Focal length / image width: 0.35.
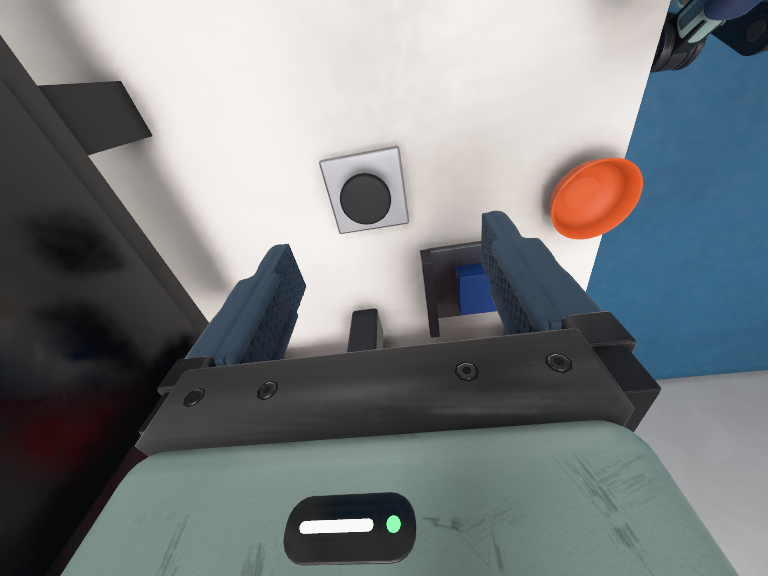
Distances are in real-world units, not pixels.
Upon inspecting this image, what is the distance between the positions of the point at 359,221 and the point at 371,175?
0.065 meters

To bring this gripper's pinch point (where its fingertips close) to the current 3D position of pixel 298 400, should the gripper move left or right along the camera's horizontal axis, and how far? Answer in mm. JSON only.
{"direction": "left", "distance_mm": 19}

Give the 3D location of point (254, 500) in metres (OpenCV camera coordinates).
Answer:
(-0.021, 0.034, 0.047)

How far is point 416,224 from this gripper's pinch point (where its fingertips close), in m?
0.318

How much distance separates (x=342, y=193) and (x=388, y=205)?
63 mm

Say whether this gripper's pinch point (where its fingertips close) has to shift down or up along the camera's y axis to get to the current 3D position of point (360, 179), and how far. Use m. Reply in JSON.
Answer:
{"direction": "up", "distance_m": 0.122}

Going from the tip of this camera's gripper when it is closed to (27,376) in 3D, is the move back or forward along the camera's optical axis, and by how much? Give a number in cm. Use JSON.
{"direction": "forward", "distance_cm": 6.7}

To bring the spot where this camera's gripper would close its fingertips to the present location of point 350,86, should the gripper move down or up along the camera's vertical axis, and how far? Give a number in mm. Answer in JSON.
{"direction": "up", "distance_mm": 221}

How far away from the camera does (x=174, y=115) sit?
14.64 inches

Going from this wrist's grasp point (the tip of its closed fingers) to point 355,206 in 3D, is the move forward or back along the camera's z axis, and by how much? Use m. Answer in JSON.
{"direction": "forward", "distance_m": 0.251}

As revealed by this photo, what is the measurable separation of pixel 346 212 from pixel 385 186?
64 millimetres

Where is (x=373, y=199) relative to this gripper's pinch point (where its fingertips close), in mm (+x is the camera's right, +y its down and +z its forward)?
(-15, -101, 245)

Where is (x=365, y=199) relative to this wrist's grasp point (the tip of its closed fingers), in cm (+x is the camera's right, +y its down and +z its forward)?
(-2.6, -10.1, 24.5)

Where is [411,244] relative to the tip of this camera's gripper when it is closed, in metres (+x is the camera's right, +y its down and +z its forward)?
(0.043, -0.052, 0.325)

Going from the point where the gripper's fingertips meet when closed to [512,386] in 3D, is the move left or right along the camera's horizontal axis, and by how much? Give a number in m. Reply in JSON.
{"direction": "right", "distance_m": 0.023}

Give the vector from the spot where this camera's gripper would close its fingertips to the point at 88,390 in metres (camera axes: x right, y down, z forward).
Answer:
(-0.259, 0.107, 0.105)

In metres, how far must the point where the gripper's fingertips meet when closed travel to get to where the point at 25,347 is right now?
0.284

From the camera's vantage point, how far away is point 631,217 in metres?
1.245

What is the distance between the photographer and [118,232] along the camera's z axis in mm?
303

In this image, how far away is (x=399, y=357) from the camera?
6.6 cm
